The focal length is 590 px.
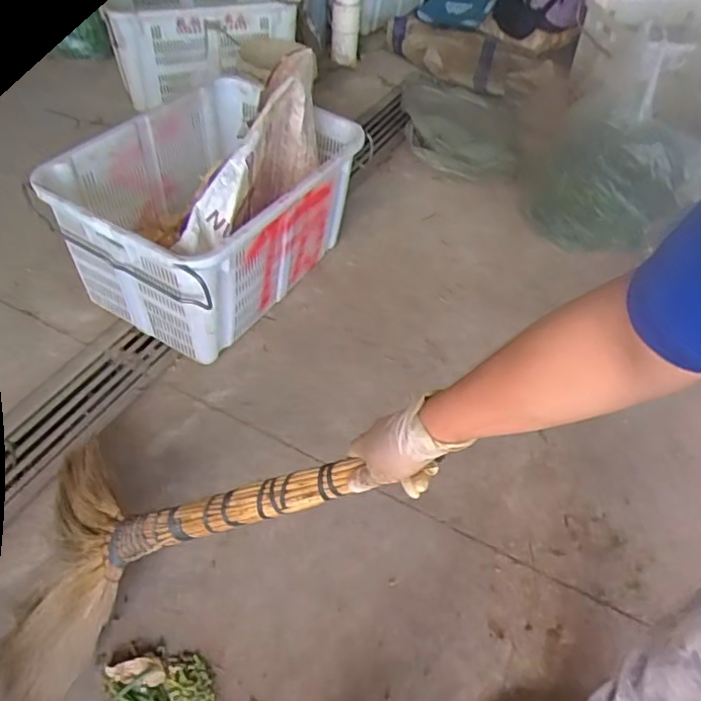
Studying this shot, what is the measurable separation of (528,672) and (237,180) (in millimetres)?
1015

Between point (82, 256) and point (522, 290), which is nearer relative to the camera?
point (82, 256)

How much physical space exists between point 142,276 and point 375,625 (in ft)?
2.52

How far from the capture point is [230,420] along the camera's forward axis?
4.039 feet

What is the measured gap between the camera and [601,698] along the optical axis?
0.82m

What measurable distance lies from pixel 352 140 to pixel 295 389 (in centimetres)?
59.2

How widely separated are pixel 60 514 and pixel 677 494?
1213 mm

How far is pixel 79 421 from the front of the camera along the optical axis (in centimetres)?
123.5

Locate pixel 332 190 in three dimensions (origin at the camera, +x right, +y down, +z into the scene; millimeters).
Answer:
(-42, -375, 1384)

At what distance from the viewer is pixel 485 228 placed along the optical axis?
5.389 feet

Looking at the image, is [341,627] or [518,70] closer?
[341,627]

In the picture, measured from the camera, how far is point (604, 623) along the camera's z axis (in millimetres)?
1062

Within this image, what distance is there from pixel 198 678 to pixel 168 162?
1.05 meters

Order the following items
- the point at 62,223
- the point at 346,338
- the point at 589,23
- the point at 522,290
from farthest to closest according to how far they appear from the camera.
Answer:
the point at 589,23 → the point at 522,290 → the point at 346,338 → the point at 62,223

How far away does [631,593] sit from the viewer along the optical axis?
3.600 ft

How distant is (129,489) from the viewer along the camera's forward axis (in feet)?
3.65

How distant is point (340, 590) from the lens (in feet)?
3.44

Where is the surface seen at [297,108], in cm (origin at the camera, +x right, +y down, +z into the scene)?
(-10.8, -49.1, 119.6)

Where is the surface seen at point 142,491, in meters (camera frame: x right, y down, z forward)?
(-0.397, 0.270, 1.123)

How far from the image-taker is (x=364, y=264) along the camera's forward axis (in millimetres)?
1547

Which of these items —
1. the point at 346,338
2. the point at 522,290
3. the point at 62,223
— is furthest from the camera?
the point at 522,290

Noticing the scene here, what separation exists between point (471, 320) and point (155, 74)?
1160mm

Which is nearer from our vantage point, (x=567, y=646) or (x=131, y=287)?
(x=567, y=646)
